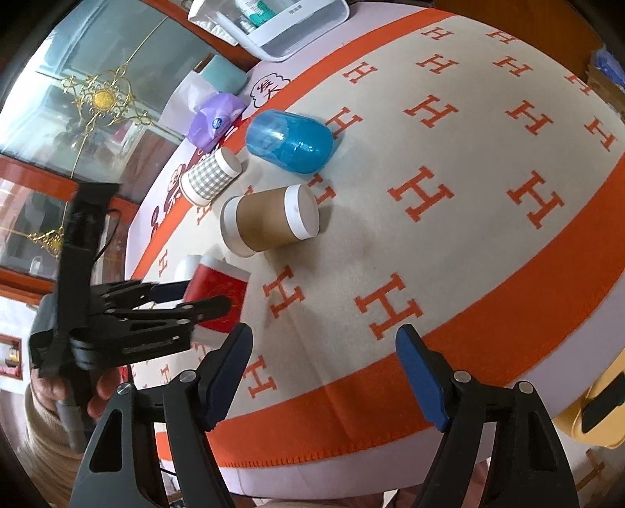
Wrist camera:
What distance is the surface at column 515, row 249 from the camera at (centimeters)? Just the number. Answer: 15.4
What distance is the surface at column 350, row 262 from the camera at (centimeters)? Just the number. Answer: 23.1
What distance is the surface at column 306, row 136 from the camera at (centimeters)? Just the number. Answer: 23.4
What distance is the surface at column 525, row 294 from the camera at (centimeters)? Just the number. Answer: 14.4
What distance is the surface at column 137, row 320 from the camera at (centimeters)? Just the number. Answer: 11.8
